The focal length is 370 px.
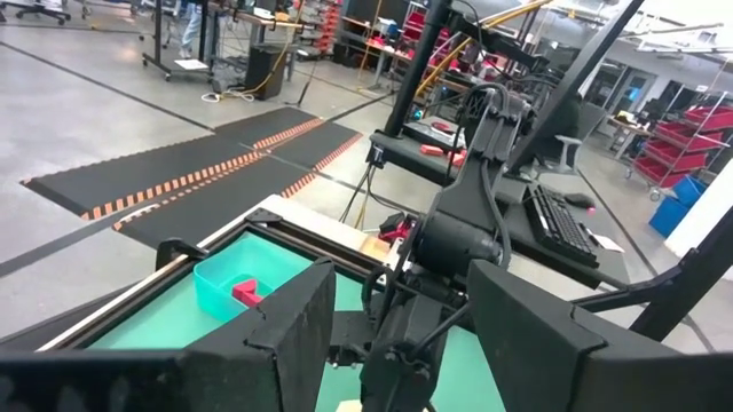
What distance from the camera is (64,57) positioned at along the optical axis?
11.514ft

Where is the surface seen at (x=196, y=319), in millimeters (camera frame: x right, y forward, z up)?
(-252, 537, -161)

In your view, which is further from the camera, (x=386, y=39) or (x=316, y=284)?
(x=386, y=39)

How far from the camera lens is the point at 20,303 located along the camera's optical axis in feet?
4.417

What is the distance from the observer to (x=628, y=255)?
10.790 ft

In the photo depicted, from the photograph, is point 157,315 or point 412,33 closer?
point 157,315

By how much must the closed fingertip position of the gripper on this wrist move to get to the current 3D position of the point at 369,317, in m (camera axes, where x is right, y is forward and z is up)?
(-0.011, 0.291, -0.098)

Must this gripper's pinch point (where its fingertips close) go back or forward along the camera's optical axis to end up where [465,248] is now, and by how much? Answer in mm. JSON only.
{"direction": "forward", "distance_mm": 200}

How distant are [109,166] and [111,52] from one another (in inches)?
102.39

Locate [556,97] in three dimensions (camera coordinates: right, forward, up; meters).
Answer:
(0.447, 0.884, 0.268)

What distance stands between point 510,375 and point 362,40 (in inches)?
219.05

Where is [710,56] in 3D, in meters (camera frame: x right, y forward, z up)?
(3.904, 4.214, 1.753)

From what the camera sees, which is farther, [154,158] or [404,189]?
[404,189]

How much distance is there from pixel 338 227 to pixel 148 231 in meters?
1.449

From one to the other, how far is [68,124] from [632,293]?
322.0 centimetres

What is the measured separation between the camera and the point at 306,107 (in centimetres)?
434.1

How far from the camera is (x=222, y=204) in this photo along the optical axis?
2.231 m

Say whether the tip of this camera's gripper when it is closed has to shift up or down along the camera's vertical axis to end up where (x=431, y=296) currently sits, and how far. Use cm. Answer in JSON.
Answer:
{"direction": "down", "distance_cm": 5.5}

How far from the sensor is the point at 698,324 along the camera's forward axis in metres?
2.633

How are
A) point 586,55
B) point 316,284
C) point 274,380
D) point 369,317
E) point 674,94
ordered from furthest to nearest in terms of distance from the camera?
point 674,94 → point 586,55 → point 369,317 → point 316,284 → point 274,380

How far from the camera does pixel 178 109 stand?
10.636 ft

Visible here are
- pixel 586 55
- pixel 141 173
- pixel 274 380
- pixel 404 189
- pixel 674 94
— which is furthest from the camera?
pixel 674 94

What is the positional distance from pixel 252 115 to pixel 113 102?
113.9cm

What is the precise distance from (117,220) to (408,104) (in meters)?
1.625

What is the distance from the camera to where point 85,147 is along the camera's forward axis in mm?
2337

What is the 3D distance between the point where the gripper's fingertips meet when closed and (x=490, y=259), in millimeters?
221

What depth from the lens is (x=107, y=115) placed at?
109.44 inches
